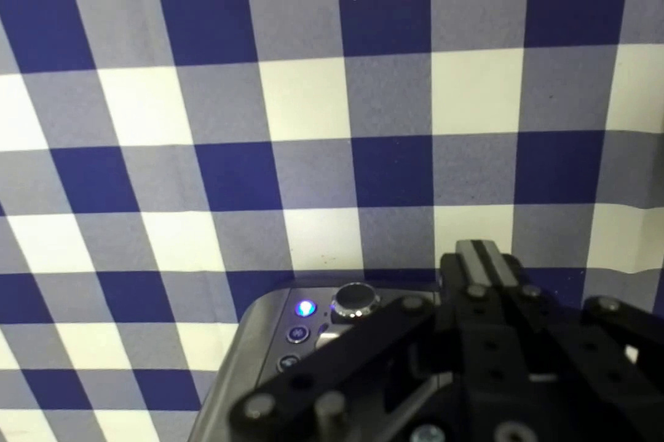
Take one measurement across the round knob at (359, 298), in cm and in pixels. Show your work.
Actual size ~ 2.3 cm
Edges: (331, 307), (376, 294)
Apparent size = sqrt((376 - 331)**2 + (307 - 294)**2) = 47 px
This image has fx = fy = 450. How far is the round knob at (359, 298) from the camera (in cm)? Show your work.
Depth = focal length * actual size / apparent size = 450 * 2.3 / 47 = 22.0 cm
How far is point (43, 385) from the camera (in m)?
0.336
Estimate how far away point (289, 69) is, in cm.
22.3
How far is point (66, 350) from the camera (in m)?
0.319
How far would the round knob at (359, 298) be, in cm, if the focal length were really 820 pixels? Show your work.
Depth = focal length * actual size / apparent size = 820 * 2.3 / 47 = 40.1 cm
